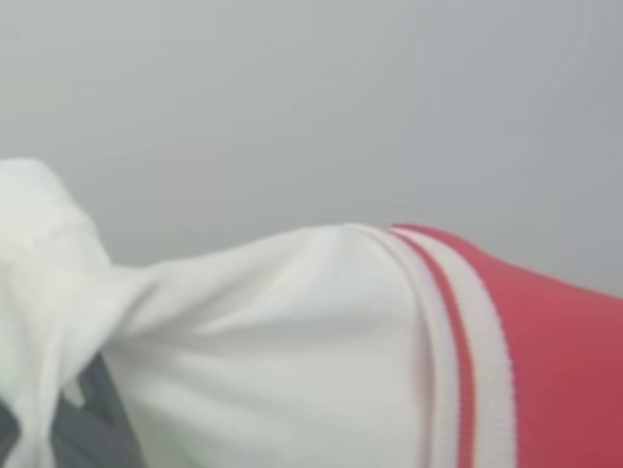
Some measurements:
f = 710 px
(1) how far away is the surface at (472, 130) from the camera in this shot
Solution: 66.8 centimetres
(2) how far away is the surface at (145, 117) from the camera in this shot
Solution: 53.6 centimetres
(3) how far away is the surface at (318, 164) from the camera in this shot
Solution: 62.0 centimetres
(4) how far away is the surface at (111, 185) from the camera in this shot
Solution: 54.7 centimetres
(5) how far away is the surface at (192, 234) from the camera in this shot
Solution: 59.7 centimetres
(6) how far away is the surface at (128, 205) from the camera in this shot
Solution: 56.2 centimetres
